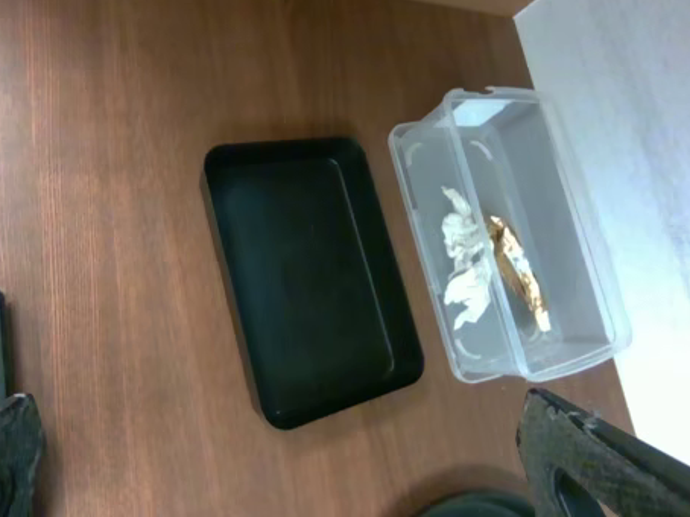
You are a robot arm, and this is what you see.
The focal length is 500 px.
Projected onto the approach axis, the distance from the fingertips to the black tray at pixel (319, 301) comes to 366mm.
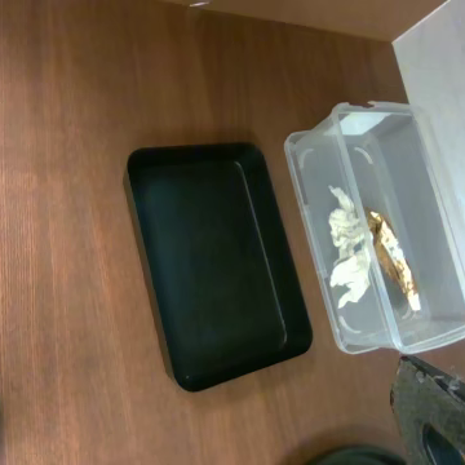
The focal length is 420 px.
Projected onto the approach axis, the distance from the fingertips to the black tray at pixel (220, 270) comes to 372mm.
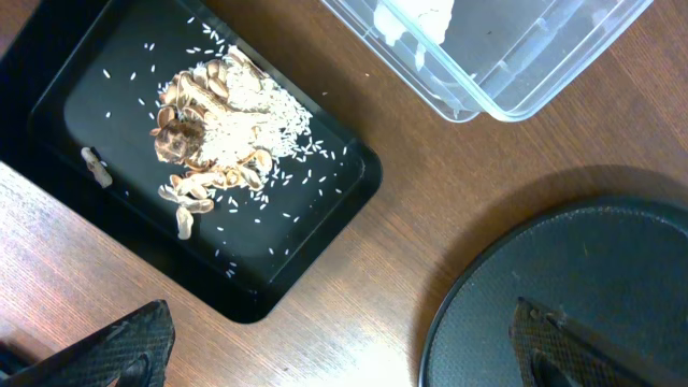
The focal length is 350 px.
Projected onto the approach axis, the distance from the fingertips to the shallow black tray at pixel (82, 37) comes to 237mm.
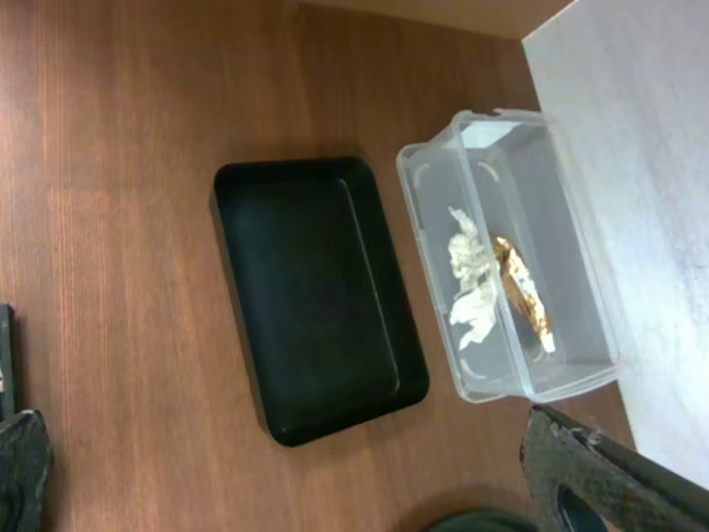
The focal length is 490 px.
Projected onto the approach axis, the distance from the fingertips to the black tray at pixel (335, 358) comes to 341mm.
